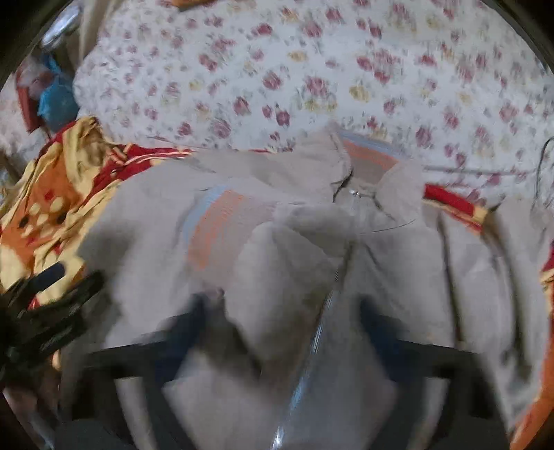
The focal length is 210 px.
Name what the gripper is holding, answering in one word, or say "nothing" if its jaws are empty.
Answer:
Nothing
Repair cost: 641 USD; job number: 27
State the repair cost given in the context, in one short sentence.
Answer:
The repair cost is 641 USD.
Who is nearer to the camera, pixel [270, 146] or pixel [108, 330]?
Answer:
pixel [108, 330]
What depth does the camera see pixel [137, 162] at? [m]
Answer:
0.336
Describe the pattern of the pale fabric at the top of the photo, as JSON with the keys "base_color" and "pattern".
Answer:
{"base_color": "white", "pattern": "floral"}
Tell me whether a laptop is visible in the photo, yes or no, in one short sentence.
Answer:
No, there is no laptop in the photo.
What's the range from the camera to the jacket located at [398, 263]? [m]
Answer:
0.169
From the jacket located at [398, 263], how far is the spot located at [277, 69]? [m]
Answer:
0.289
